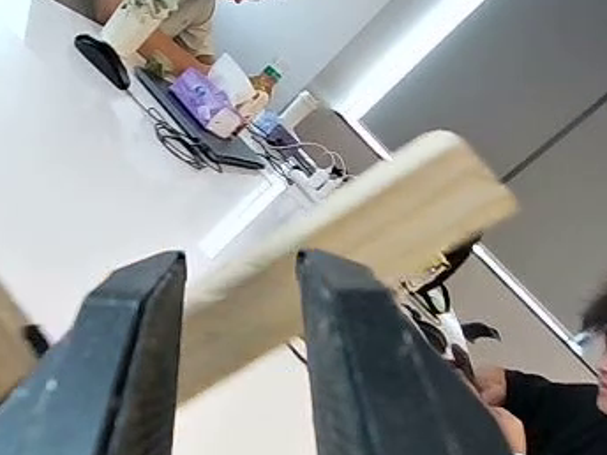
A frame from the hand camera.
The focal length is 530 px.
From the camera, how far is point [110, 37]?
About 939 millimetres.
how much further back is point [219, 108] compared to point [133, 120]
About 224 millimetres.
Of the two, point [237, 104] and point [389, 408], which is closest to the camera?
Point [389, 408].
